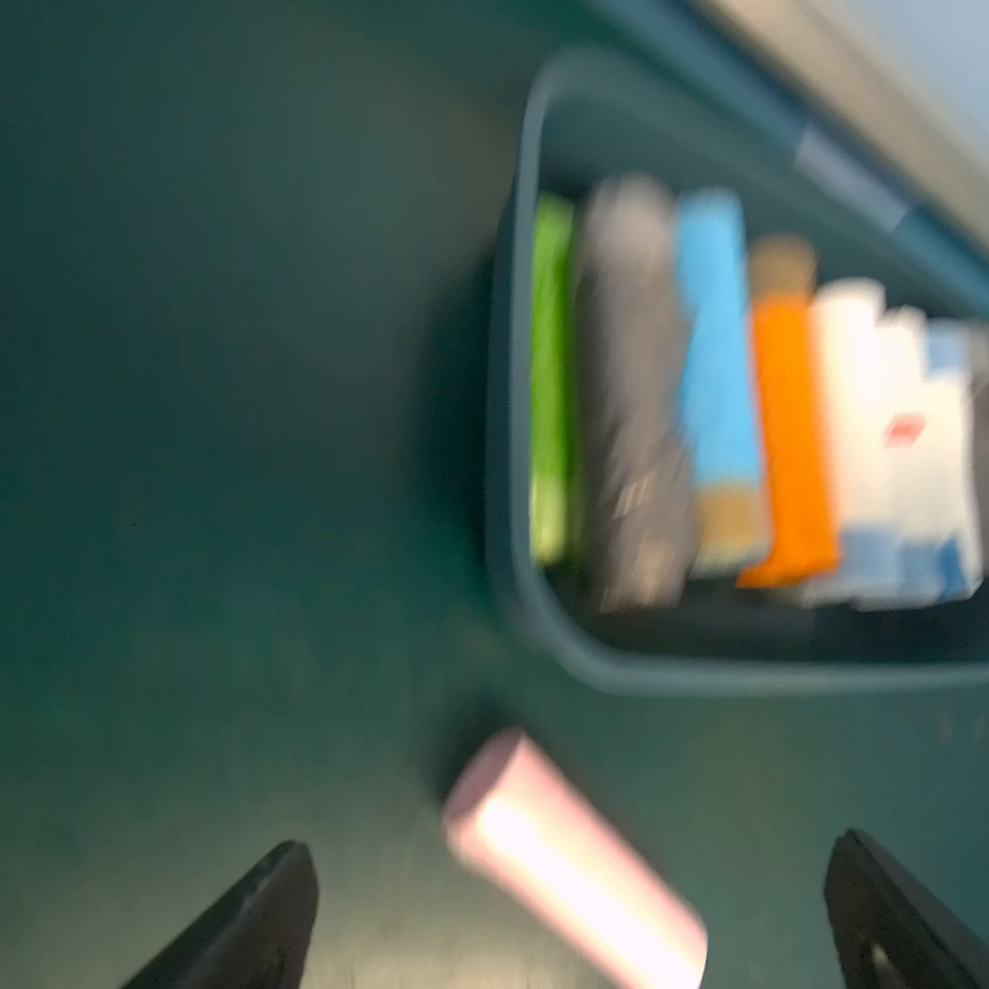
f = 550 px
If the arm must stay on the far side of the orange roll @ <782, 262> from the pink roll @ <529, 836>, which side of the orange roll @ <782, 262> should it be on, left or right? right
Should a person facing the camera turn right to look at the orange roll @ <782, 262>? no
